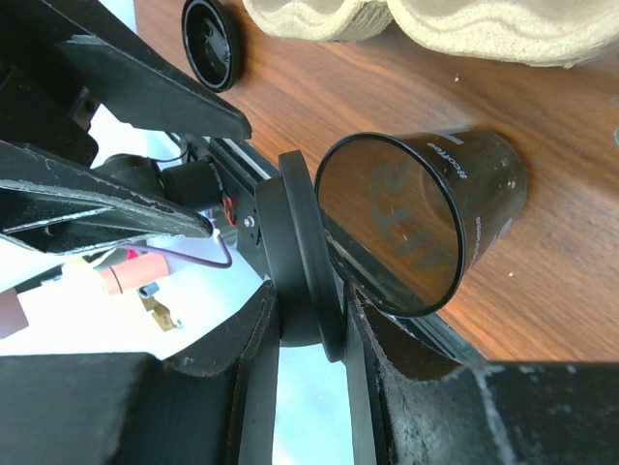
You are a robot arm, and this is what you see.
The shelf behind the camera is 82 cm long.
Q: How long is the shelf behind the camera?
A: The shelf is 82 cm long.
Q: Depth of the loose black lid at (214, 44) from the viewer (cm)?
A: Approx. 38.8 cm.
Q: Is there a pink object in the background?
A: Yes, there is a pink object in the background.
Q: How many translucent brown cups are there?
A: There is one translucent brown cup.
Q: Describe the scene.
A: Black gripper fingers hold a black, disc-like object beside a translucent brown cup lying on its side on a wood-grain surface. A small black cap sits near the upper left, and a pale object with a wavy edge is at the top. Blurry items, including a pink cylinder, lie on a bright surface in the background.
